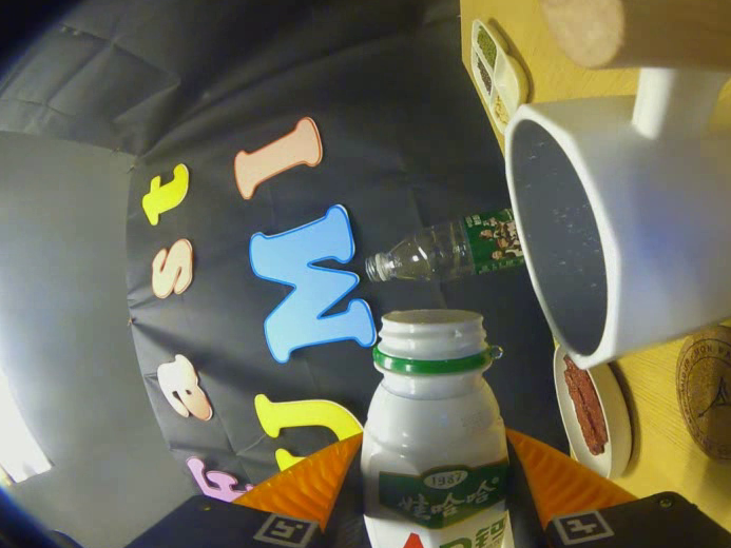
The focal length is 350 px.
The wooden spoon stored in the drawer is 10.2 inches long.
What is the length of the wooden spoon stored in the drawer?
The wooden spoon stored in the drawer is 10.2 inches long.

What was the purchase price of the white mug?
The photo cannot show this.

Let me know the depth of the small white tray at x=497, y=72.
around 0.34m

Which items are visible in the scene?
The scene contains a white bottle with a green ring, a clear bottle with a green label, a white mug, white dishes holding food items, a round coaster, and colourful letters on a black cloth.

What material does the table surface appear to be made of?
The table surface appears to be made of wood.

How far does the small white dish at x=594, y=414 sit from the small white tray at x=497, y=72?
around 0.46m

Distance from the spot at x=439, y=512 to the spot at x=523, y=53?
around 0.41m

